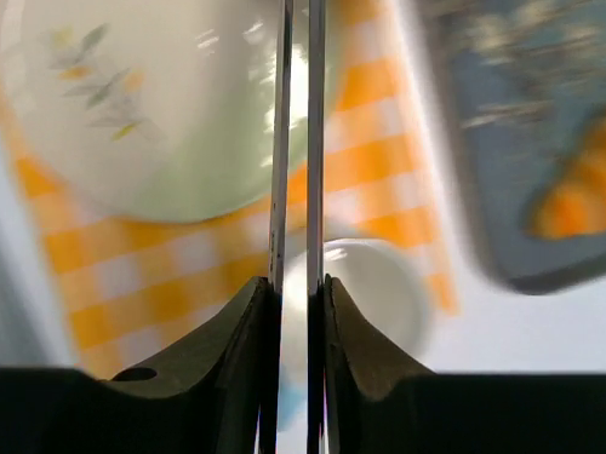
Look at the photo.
- lens-to-pixel column 424, row 114 distance: 0.324 meters
- pixel column 573, row 44 depth (from camera): 0.320 meters
- pixel column 536, row 346 compared to pixel column 255, row 57, nearer: pixel column 255, row 57
